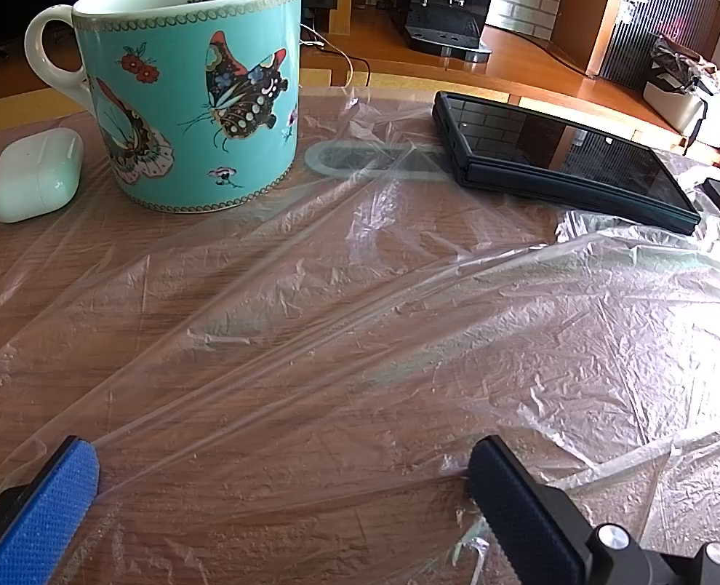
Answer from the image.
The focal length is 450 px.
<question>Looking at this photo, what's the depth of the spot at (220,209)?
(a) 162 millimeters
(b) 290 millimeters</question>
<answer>(a)</answer>
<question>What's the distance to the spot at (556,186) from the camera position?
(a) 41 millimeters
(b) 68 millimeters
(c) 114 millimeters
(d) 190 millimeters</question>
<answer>(d)</answer>
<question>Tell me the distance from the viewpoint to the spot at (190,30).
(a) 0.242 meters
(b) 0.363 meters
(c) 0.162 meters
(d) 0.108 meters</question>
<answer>(d)</answer>
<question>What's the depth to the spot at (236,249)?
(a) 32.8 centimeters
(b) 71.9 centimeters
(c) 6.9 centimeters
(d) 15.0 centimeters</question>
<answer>(d)</answer>
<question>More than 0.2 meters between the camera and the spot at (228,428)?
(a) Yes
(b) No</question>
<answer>(b)</answer>
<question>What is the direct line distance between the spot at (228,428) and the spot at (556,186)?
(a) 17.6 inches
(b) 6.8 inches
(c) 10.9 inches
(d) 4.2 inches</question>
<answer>(b)</answer>
